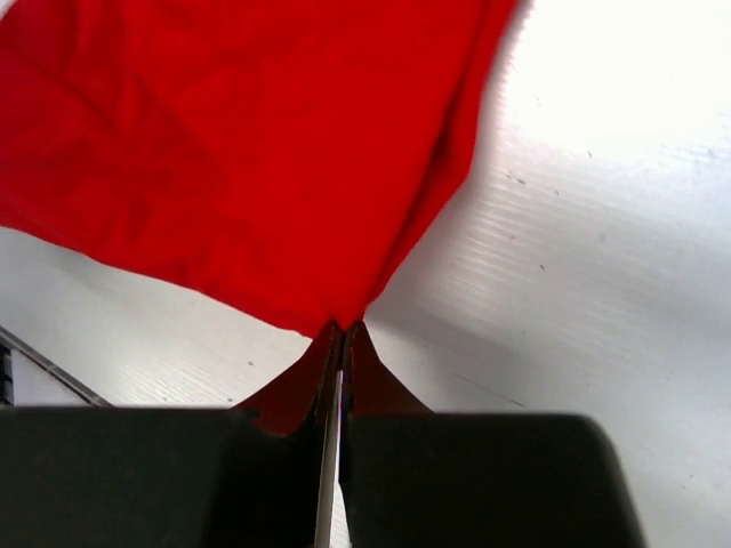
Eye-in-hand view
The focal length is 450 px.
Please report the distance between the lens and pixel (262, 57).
Approximately 20.5 cm

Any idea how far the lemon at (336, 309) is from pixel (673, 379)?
I don't see any lemon in this image.

